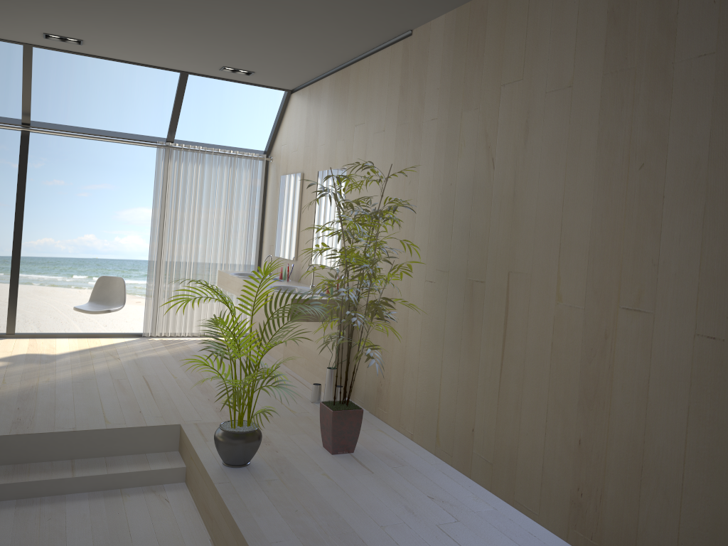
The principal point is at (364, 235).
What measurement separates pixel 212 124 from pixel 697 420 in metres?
15.8

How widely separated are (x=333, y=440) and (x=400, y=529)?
92cm

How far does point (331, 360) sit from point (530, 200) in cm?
238

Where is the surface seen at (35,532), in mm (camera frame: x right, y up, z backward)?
(-1597, -1446, -3057)

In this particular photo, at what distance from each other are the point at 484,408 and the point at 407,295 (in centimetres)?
104

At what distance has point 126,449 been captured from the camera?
3.88 metres

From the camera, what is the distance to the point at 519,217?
10.7 ft

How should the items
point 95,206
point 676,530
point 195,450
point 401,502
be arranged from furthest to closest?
point 95,206 → point 195,450 → point 401,502 → point 676,530

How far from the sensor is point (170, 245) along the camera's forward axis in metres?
6.77

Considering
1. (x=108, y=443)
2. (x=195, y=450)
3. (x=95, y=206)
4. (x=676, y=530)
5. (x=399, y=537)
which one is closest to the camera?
(x=676, y=530)

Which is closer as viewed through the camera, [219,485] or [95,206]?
[219,485]

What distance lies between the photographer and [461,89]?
383cm

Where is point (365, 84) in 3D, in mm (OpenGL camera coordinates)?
(9, 1209, -5065)

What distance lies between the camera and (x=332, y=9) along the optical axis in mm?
4129

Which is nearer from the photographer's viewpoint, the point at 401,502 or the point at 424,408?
the point at 401,502

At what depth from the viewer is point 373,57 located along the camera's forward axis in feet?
16.3

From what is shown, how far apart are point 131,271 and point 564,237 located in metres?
15.1

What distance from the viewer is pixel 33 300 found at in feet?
50.6

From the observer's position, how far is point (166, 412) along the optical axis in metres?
4.24

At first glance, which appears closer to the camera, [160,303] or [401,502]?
[401,502]

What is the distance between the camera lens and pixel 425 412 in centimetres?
394

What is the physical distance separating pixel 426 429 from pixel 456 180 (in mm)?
1546

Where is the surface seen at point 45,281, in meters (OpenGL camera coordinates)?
(-7.86, -1.15, -15.54)
